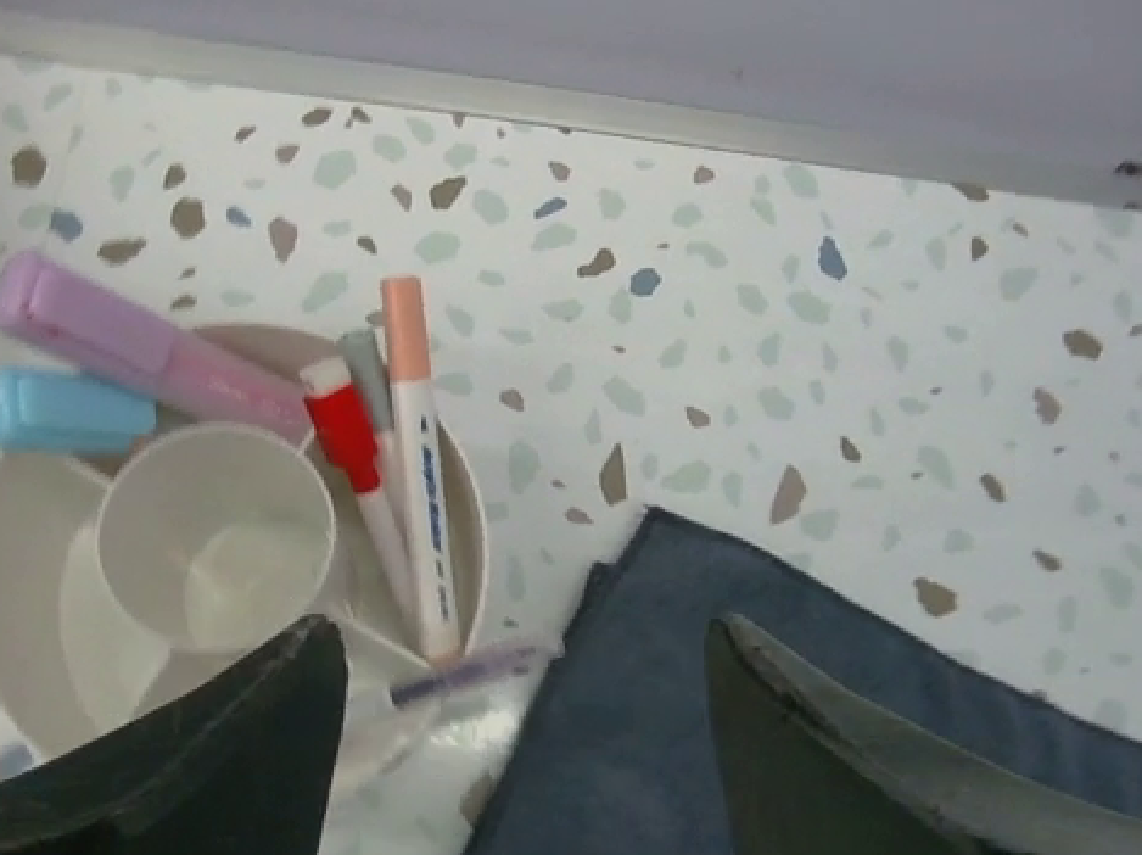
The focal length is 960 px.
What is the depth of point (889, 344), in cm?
42.8
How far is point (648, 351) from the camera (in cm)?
41.4
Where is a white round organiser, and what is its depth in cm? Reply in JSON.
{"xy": [30, 580], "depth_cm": 29.2}
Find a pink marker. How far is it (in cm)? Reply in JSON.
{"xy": [47, 305], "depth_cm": 24.7}
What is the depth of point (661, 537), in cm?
38.0
